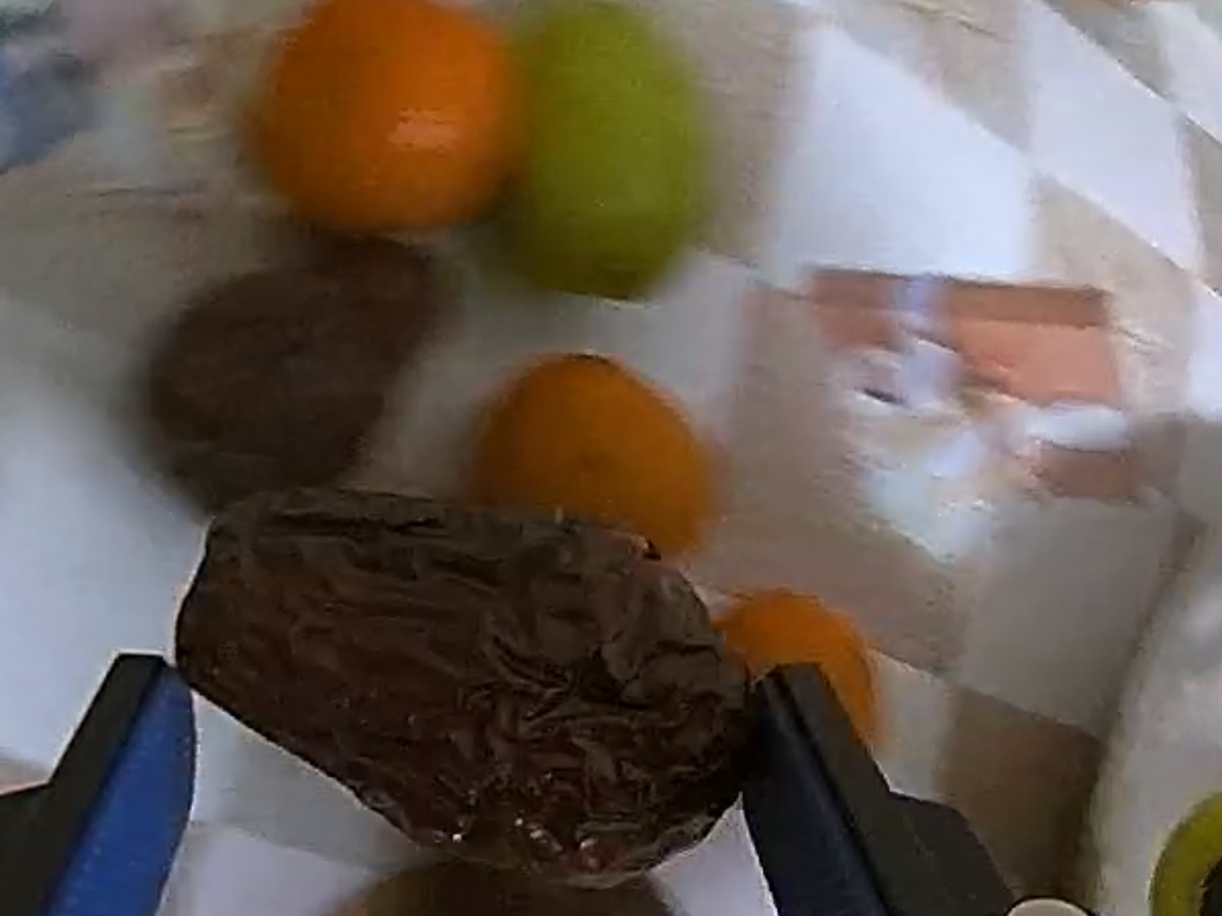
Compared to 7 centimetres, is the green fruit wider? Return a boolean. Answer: false
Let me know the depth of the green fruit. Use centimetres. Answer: 18.9
